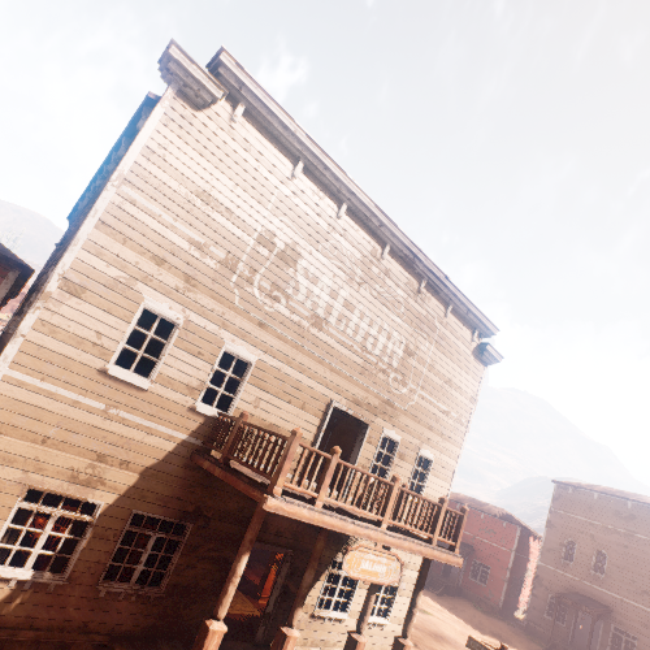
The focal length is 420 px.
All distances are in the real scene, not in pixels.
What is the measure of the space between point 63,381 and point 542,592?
35012mm

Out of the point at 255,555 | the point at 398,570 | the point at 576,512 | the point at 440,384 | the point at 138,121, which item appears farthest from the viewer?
the point at 576,512

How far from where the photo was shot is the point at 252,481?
7.16m

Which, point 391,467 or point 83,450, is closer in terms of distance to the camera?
point 83,450

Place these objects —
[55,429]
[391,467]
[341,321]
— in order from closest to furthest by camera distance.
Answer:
1. [55,429]
2. [341,321]
3. [391,467]

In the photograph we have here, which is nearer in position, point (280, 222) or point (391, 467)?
point (280, 222)

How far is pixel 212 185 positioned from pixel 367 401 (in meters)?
7.26

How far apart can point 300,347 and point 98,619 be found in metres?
7.15

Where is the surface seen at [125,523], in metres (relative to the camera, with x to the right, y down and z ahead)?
(-4.03, 4.01, 8.13)

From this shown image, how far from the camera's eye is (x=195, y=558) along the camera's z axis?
904cm

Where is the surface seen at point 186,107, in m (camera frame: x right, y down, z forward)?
(-2.97, -4.66, 9.08)

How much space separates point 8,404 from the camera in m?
7.00

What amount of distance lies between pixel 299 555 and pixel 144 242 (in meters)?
8.72

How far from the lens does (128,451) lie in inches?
323

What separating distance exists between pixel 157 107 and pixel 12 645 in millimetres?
10529

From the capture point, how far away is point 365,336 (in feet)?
40.8

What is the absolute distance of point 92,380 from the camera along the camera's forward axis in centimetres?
783

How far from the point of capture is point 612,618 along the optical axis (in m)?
25.7

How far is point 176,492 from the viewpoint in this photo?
345 inches

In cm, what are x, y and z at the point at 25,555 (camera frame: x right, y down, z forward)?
(-640, 494, 852)

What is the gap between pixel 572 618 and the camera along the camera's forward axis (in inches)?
1073

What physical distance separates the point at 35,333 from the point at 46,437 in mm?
1892

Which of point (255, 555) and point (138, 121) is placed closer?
point (138, 121)
